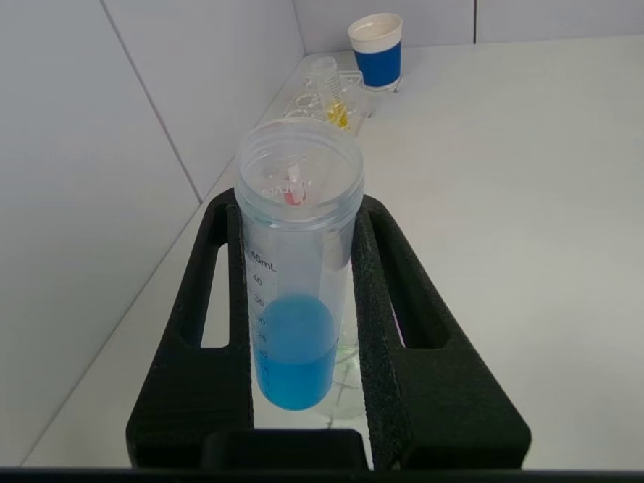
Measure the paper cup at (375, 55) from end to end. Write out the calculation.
True span ≈ 10.7 cm
Endpoints: (375, 14), (375, 90)
Apparent span = 90 - 14 = 76 px
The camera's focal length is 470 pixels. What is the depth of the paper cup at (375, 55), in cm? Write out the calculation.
Depth = focal length × true span / apparent span = 470 × 10.7 / 76 = 66.2 cm
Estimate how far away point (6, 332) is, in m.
0.41
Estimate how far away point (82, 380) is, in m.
0.51
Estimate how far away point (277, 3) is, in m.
0.73
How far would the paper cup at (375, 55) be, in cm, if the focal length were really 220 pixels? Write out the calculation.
Depth = focal length × true span / apparent span = 220 × 10.7 / 76 = 31.0 cm
